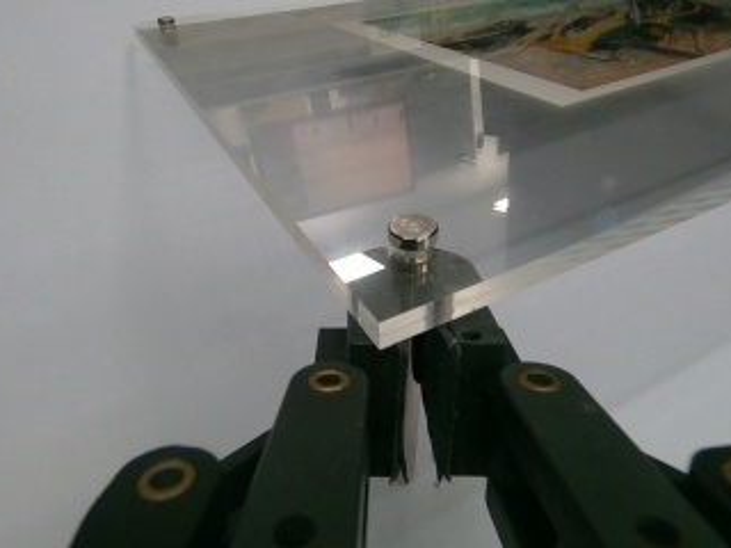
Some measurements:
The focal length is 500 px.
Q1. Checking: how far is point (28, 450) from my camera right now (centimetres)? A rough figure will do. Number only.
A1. 12

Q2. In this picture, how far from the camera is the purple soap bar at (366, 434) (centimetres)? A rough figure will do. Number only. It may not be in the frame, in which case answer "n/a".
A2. n/a

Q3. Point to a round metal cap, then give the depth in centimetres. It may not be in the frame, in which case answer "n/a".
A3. (414, 234), 7 cm

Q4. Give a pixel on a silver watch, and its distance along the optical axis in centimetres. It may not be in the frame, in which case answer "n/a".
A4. n/a

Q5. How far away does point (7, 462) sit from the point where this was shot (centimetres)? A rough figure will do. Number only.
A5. 11

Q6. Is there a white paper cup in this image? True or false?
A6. False

